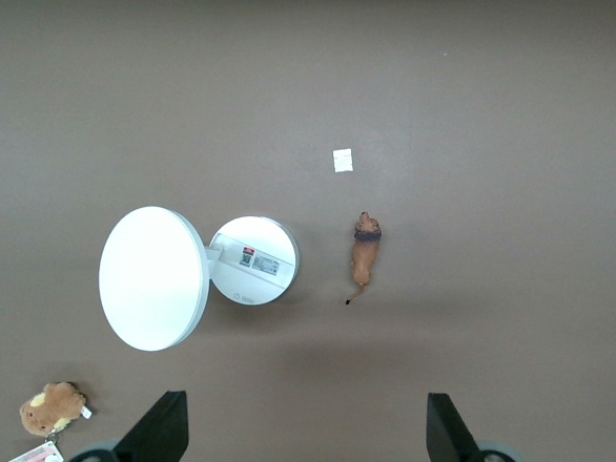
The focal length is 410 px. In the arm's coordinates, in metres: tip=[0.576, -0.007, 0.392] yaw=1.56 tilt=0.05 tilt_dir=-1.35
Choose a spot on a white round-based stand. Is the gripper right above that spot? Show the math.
White round-based stand: at (252, 260)
Going straight down, the gripper lands at: (341, 264)
Error right in the image ≈ -0.116 m
Error up in the image ≈ 0.010 m
Image right, in the arm's axes = (cos(yaw), sin(yaw)) = (cos(1.56), sin(1.56)) = (0.011, 1.000)
Image up, in the arm's axes = (-sin(yaw), cos(yaw)) = (-1.000, 0.011)
Move = error right × image right + error up × image up = -0.116 × (0.011, 1.000) + 0.010 × (-1.000, 0.011) = (-0.011, -0.116) m
New position = tip + move = (0.576, -0.007) + (-0.011, -0.116) = (0.565, -0.123) m
Length of the move = √((-0.011)² + (-0.116)²) = 0.117 m
Lined up (within 0.02 m)? 0.117 ≥ 0.02, so no
